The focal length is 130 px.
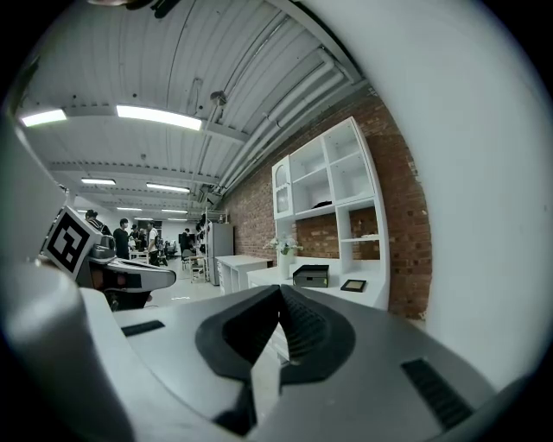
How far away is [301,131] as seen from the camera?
5.105ft

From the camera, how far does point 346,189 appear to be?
3.336 feet

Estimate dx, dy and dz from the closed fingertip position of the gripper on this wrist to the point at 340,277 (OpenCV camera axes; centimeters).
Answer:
(41.3, 31.9, 66.0)

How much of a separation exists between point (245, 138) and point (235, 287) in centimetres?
241.4

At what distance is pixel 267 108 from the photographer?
1.54 metres

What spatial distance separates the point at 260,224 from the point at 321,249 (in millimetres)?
1242

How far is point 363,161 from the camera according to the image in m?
0.83

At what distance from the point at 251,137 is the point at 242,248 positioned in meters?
2.15

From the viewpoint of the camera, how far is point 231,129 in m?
1.83

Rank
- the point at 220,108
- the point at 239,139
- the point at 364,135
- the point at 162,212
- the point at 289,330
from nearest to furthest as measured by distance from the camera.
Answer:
the point at 289,330 < the point at 364,135 < the point at 220,108 < the point at 239,139 < the point at 162,212

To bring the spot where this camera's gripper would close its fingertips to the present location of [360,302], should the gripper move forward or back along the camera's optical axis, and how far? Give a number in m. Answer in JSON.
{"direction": "forward", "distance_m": 0.323}

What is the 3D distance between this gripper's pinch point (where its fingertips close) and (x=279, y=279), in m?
0.85

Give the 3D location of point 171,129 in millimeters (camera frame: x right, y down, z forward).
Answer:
(-1815, -1558, 1561)

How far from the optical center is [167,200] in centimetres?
402.9

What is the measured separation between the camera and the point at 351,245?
930 mm

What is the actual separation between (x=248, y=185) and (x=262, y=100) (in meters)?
1.63

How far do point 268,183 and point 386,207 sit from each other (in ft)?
5.61

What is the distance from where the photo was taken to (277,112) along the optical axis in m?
1.28

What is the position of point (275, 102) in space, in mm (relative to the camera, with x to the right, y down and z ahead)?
(-48, -1645, 1439)

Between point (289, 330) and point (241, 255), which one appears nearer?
point (289, 330)

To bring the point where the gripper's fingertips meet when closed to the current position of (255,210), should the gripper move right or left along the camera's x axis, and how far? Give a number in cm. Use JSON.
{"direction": "left", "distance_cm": 42.8}

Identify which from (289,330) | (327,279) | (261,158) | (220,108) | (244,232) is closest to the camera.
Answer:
(289,330)

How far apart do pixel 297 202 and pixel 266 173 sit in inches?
47.28

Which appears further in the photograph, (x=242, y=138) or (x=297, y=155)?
(x=242, y=138)

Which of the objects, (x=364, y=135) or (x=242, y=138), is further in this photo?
(x=242, y=138)

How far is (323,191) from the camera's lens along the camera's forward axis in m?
1.21

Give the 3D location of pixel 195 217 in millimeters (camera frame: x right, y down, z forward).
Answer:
(-3265, -144, 4635)
